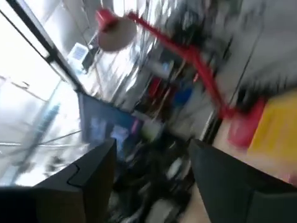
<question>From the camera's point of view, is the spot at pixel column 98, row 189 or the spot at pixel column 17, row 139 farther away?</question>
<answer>the spot at pixel column 17, row 139</answer>
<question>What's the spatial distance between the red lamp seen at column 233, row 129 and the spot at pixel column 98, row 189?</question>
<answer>approx. 2.0ft</answer>
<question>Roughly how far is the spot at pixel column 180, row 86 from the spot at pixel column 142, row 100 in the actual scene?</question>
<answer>approx. 2.7ft</answer>
